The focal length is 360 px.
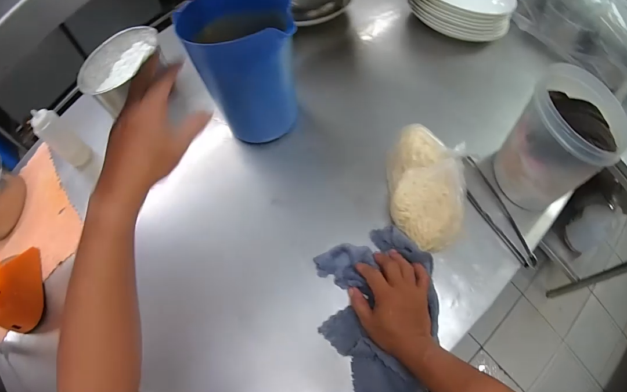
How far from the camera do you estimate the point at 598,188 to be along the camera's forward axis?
41.36 inches

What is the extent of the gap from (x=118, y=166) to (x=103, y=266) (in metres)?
0.090

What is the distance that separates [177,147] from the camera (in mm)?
322

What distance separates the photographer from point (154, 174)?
30.9 cm

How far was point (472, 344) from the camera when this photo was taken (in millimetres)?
1247

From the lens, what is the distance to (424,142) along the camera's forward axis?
1.745 ft

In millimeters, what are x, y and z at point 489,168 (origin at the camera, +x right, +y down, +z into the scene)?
(316, -60, 592)

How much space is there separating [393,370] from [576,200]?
1.182 metres

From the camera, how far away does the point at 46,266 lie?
59.9 cm

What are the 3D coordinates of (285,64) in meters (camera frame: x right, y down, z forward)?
(-0.043, -0.203, 0.522)

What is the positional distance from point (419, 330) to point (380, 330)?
0.183ft

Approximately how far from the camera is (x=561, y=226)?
1.193 metres

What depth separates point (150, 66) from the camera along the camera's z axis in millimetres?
328

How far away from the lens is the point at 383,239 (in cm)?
55.2

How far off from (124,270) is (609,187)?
1.518 m

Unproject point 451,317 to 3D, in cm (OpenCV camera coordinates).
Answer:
(21.4, 18.2, 50.0)

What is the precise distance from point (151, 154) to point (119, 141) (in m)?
0.038
